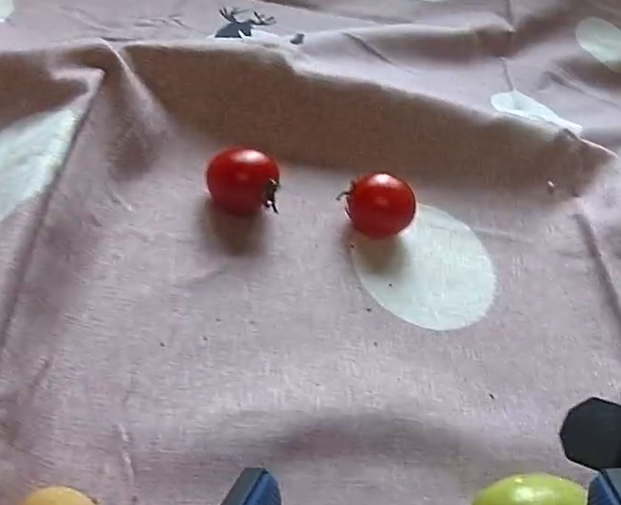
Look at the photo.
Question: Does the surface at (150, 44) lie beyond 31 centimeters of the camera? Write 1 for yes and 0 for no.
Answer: 0

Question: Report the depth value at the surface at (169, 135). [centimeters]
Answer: 23.5

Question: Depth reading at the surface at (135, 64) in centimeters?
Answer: 23.4

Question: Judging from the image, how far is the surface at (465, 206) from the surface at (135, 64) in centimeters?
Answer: 17.3

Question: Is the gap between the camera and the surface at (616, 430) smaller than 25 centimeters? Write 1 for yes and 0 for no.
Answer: 1

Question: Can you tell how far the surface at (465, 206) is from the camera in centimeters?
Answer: 25.8

